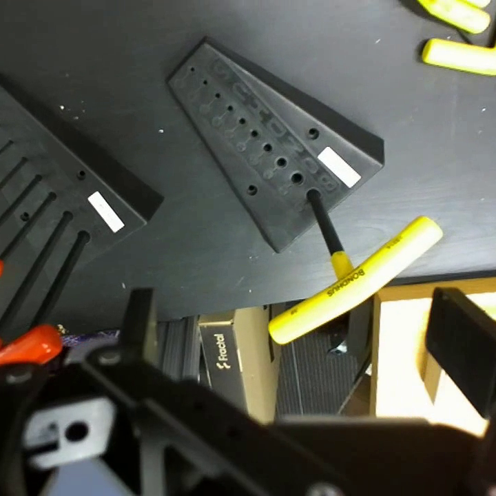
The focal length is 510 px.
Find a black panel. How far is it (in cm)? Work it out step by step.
Location: (264, 169)
Edges: (201, 41), (336, 205)
Span in the image = sqrt((336 - 201)^2 + (205 - 41)^2) = 212 px
Physical span: about 19.4 cm
Depth = focal length * physical span / span in the image = 510 * 19.4 / 212 = 46.7 cm
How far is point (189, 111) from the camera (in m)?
0.47
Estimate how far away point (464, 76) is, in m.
0.46
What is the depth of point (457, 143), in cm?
49.2
